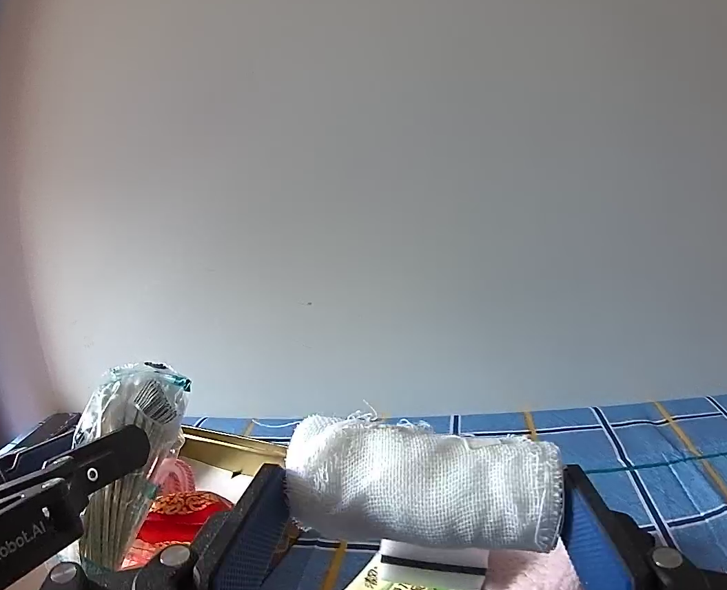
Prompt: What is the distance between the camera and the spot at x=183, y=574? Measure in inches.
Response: Its depth is about 2.5 in.

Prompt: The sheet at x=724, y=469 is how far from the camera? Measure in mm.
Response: Roughly 246 mm from the viewpoint.

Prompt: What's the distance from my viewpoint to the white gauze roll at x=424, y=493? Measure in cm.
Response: Maybe 9.6 cm.

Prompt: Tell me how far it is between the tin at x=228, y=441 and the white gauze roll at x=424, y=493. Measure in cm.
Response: Close to 30.9 cm.

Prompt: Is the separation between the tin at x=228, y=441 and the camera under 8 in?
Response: No

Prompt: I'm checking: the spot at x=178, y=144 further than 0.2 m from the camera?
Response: Yes

